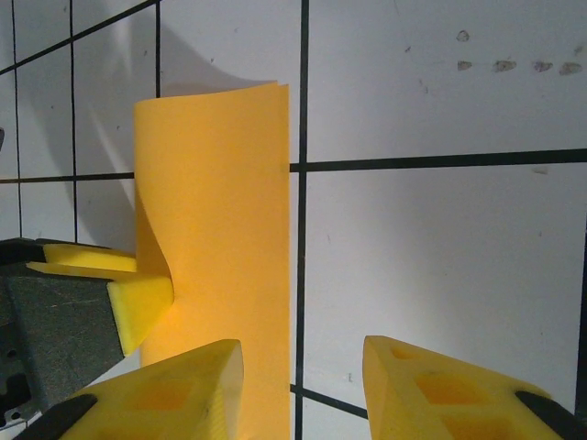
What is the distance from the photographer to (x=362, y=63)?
0.458 feet

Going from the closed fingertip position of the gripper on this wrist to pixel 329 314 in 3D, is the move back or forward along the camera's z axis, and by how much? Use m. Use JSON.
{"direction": "forward", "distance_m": 0.060}

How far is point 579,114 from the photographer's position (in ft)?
0.342

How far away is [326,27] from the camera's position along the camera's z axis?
0.484ft

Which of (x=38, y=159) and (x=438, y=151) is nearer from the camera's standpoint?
(x=438, y=151)

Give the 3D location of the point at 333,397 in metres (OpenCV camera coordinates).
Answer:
(0.017, 0.074, 0.153)

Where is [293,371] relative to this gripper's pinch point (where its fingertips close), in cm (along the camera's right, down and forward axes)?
(-0.2, 3.3, 7.1)

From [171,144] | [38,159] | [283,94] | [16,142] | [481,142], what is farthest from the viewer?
[16,142]

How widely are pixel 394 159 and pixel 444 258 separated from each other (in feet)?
0.132

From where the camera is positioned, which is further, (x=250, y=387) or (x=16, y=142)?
(x=16, y=142)

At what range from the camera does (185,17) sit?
193 millimetres

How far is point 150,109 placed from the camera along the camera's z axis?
0.671ft

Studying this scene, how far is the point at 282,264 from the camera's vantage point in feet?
0.541

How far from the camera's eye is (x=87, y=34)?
249 mm

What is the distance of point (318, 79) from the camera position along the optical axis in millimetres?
150

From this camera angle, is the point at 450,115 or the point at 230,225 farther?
the point at 230,225

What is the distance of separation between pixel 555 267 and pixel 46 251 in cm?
22.5

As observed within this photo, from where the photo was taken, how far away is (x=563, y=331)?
0.108 meters

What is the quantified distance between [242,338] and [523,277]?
0.407 feet

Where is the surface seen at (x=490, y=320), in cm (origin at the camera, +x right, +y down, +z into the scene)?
(6.5, 3.2, 11.9)

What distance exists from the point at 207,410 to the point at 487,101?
11.9 cm

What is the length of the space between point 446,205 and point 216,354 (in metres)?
0.090

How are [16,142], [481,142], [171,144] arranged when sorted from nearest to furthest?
[481,142] < [171,144] < [16,142]

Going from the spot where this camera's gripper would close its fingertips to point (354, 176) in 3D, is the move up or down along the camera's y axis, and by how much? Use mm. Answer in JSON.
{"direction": "up", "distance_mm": 53}

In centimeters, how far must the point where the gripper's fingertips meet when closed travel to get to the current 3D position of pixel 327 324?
6.2

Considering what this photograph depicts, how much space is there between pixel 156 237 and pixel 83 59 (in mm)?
150

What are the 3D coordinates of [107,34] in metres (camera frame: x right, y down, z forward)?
(-0.121, -0.124, 0.234)
